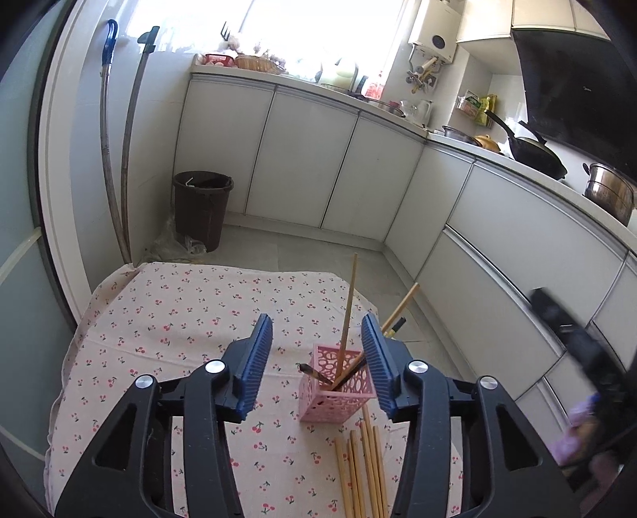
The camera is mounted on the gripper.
So which is further, the cherry-print tablecloth at (167, 319) or the pink perforated holder at (337, 393)?
the cherry-print tablecloth
So which is further, the brown bin at (203, 207) or the spot at (223, 303)?
the brown bin at (203, 207)
So which is further, the spot at (402, 224) or the spot at (455, 309)?
the spot at (402, 224)
So which is further, the spot at (292, 123) or the spot at (415, 300)?
the spot at (415, 300)
So which is further, the spot at (407, 145) or the spot at (229, 381)?
the spot at (407, 145)
